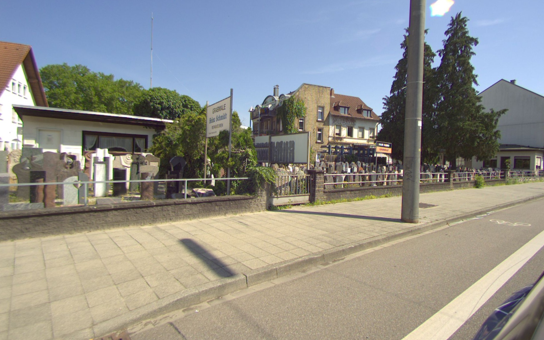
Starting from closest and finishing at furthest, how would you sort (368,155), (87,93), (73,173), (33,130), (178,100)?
(73,173) → (33,130) → (178,100) → (368,155) → (87,93)

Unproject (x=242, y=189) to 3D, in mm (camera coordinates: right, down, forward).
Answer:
(-720, 470, 7225)

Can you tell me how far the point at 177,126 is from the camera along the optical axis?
31.6 ft

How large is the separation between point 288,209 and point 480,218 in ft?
18.3

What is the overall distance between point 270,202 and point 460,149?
26311 millimetres

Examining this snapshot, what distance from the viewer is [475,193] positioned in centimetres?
1407

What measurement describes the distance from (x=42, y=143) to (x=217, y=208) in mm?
11681

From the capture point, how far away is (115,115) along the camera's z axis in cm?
1446

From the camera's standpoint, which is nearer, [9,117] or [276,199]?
[276,199]

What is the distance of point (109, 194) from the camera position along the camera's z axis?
8.39 meters

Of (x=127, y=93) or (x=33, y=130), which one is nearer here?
(x=33, y=130)

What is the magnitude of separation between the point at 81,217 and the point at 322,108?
40.6 meters

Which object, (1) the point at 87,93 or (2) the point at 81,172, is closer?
(2) the point at 81,172

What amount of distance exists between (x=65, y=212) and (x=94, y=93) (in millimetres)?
79275

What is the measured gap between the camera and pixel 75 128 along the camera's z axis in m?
14.1

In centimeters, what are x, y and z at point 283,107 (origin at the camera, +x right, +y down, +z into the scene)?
(157, -823, 4037)

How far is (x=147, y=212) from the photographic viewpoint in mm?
5742

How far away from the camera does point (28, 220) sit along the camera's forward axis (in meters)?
4.59

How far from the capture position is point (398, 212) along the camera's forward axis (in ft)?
22.5

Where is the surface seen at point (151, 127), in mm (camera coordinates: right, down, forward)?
(-5379, -1838, 12993)

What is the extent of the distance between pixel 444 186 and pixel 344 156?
627 inches

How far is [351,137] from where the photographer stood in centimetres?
4559

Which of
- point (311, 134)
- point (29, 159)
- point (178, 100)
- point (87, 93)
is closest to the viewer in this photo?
point (29, 159)
